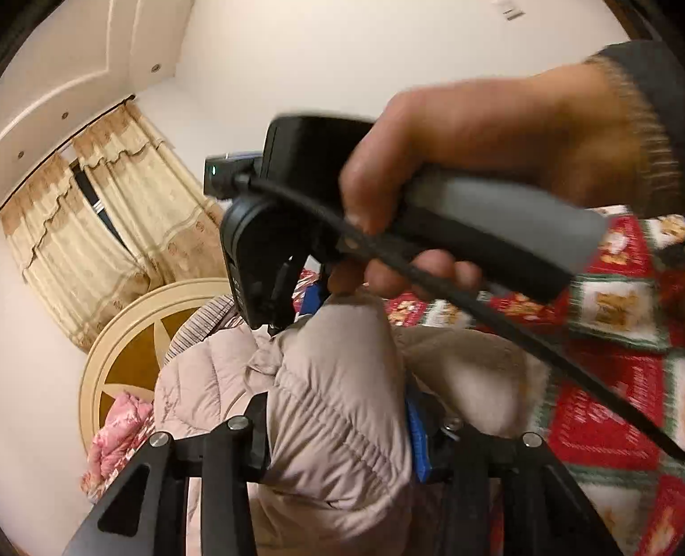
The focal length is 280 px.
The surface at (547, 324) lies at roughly 0.189 m from the camera.
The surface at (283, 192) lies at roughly 0.099 m from the camera.
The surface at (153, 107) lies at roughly 1.496 m from the camera.
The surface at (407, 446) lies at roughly 0.081 m from the camera.
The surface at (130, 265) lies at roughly 1.419 m from the camera.
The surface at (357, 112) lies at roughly 1.096 m from the camera.
